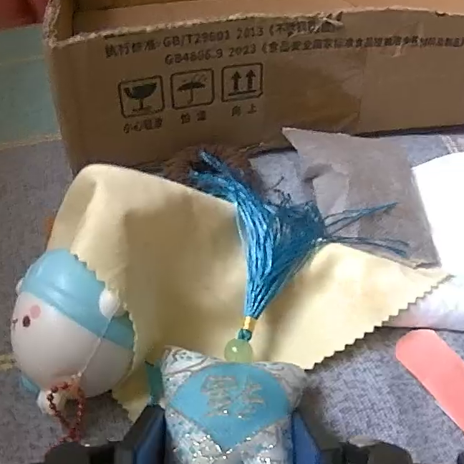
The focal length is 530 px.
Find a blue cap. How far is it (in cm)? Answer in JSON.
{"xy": [58, 278], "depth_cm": 15.2}
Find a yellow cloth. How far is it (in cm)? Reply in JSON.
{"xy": [162, 242], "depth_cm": 17.5}
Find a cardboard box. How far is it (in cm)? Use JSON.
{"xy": [213, 39], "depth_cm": 21.8}
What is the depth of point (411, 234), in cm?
21.7
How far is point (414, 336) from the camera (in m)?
0.195
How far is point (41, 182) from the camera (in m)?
0.256
